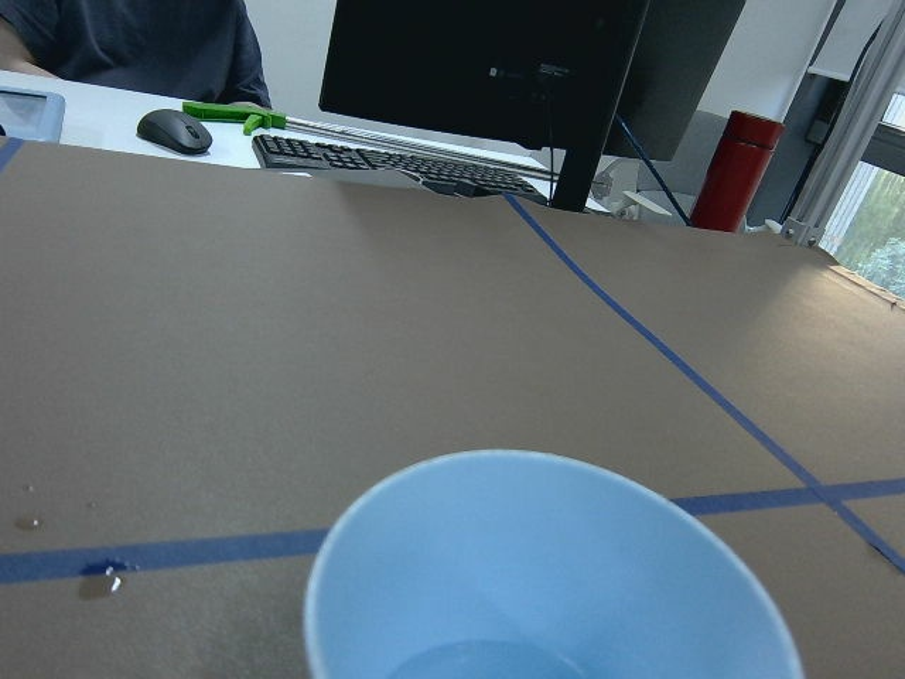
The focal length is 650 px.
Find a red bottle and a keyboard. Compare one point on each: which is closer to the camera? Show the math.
Red bottle: pixel (750, 140), depth: about 75.9 cm
Keyboard: pixel (331, 156), depth: about 93.1 cm
Compare the depths: 75.9 < 93.1
Closer to the camera: red bottle
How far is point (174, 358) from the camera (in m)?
0.28
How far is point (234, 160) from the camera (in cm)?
87.7
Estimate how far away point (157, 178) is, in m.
0.47
